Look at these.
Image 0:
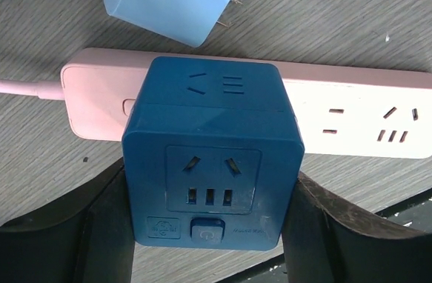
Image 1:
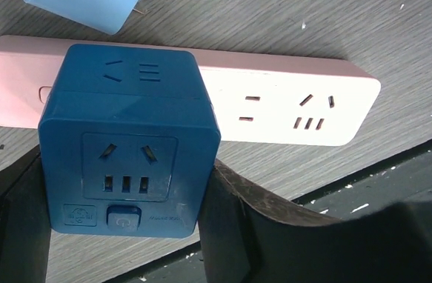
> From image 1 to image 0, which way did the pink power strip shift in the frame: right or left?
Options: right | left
right
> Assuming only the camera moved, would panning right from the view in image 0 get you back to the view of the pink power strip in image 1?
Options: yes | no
yes
